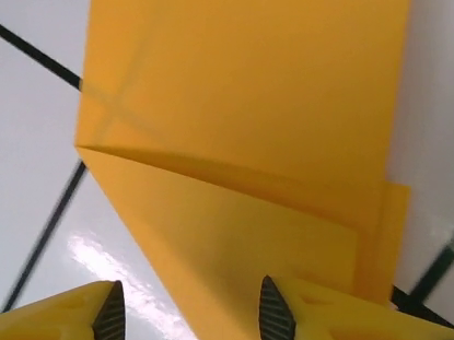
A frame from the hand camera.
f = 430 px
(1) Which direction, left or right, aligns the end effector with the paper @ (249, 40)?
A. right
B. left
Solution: A
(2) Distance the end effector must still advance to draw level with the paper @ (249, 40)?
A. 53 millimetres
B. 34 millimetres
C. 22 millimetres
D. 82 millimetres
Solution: A
